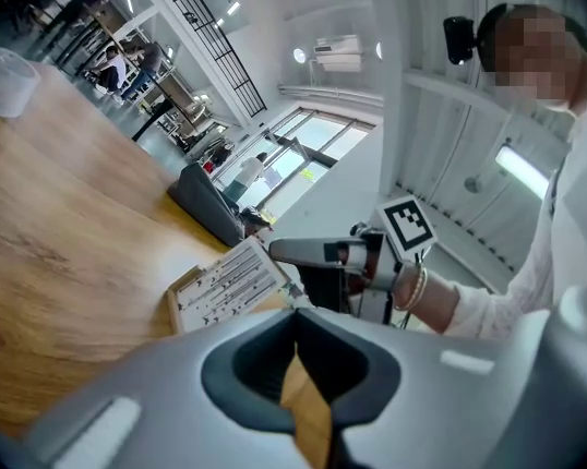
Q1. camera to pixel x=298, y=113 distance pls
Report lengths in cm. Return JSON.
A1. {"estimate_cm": 489.5}

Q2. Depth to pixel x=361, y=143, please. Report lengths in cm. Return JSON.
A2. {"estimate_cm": 318.6}

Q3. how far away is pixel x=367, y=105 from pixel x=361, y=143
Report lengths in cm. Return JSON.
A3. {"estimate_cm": 175.0}

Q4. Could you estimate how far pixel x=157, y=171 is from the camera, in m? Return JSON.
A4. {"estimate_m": 0.457}

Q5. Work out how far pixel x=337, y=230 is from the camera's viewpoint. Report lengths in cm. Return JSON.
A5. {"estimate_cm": 272.1}

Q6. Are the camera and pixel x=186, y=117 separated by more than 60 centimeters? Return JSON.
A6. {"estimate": true}

